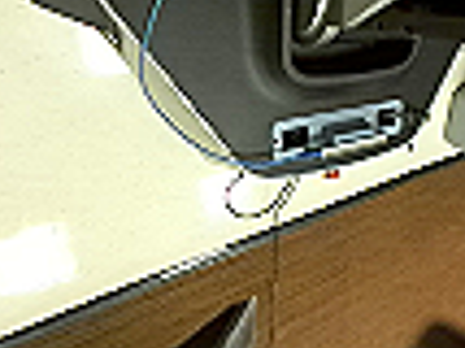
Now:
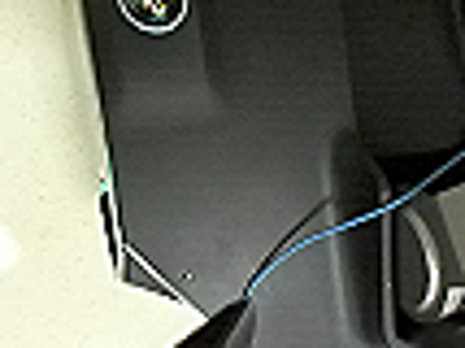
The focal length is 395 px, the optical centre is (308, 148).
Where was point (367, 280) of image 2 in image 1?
[270, 9]
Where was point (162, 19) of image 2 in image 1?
out of view
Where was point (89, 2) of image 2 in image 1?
out of view
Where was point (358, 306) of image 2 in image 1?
[261, 33]
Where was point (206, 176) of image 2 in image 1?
out of view
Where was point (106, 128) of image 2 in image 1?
out of view
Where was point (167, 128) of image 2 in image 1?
out of view
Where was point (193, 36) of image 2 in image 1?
out of view
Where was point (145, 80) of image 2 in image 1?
out of view
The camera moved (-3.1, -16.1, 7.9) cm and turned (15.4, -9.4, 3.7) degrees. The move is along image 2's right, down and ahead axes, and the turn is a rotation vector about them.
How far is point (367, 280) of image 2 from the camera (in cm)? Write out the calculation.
In image 1: (270, 9)
Lens distortion: small
With the camera's turn undone = (270, 9) rotated by (-15.4, 9.4, -3.7) degrees = (331, 121)
Disparity in y = 121 - 280 = -159 px
Pixels from centre = 121 - 148 = -27 px
Depth = (focal length · move down - pixels from centre · move ahead) / disparity = (395 · (-16.1) - (-27) · 7.9) / (-159) = (-6359.5 - (-213.3)) / (-159) = -6146.2 / (-159) = 38.7 cm
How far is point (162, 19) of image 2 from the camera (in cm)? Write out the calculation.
In image 1: out of view, so can't triangulate
Depth by eye ≈ 31.9 cm
